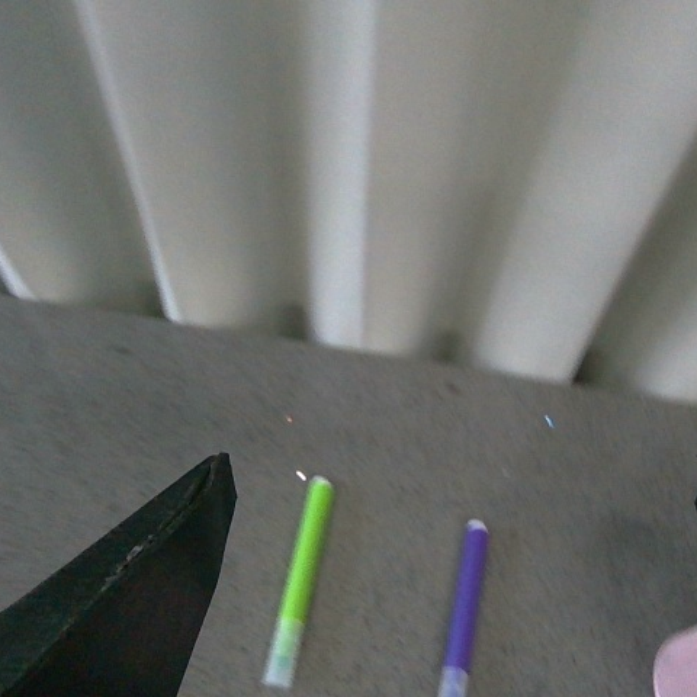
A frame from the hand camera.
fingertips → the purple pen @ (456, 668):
0.31 metres.
